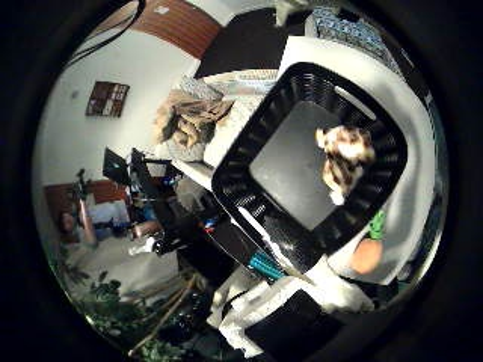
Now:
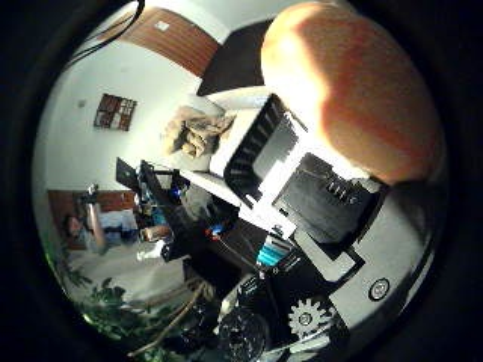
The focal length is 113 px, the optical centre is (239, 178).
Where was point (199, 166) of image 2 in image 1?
[192, 156]
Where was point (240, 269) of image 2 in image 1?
[233, 260]
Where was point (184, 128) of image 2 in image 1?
[175, 115]
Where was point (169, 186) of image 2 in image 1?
[163, 174]
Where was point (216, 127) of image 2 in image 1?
[211, 113]
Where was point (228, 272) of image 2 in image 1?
[222, 259]
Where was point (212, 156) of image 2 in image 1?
[206, 145]
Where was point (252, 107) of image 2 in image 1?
[253, 93]
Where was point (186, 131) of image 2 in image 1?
[177, 118]
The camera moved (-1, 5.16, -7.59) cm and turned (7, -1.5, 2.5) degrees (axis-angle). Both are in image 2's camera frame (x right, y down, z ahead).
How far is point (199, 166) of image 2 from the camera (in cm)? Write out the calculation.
Same point in image 1: (192, 156)
Lens distortion: small
Without the rotation = (192, 156) rotated by (-7, 1.5, -2.5) degrees = (196, 172)
Parallax in y = 172 - 166 = 6 px, too small to triangulate
Depth ~ 96.5 cm
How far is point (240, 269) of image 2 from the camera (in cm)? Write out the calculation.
Same point in image 1: (233, 260)
Lens distortion: too large to triangulate
Depth ~ 119.8 cm
